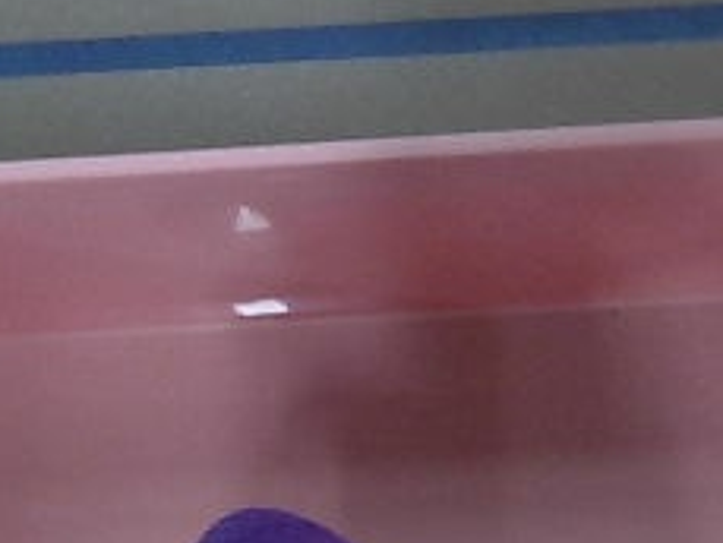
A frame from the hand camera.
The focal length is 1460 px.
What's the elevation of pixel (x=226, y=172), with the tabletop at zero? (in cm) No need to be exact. 10 centimetres.
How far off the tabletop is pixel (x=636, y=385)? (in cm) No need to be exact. 0 centimetres.
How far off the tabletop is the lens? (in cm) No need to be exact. 38 centimetres.
